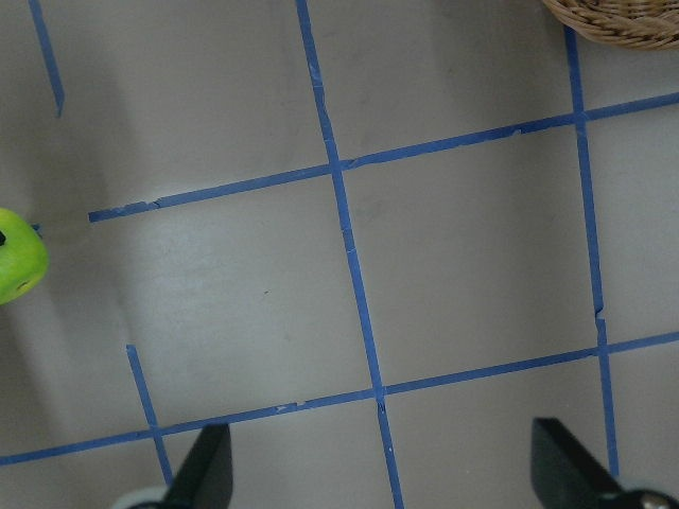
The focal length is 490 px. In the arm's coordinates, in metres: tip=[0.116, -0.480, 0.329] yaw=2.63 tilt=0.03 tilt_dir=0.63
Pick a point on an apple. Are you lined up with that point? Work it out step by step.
Apple: pixel (24, 260)
Where the gripper would land: (358, 266)
Error right in the image: about -0.283 m
Error up in the image: about 0.024 m
Image right, in the arm's axes = (cos(yaw), sin(yaw)) = (cos(2.63), sin(2.63)) = (-0.872, 0.490)
Image up, in the arm's axes = (-sin(yaw), cos(yaw)) = (-0.490, -0.872)
Move = error right * image right + error up * image up = -0.283 * (-0.872, 0.490) + 0.024 * (-0.490, -0.872) = (0.235, -0.160) m
Goal = tip + move = (0.116, -0.480) + (0.235, -0.160) = (0.351, -0.640) m
Length of the move = sqrt(0.235^2 + (-0.160)^2) = 0.284 m
Lined up (within 0.02 m)? 0.284 >= 0.02, so no
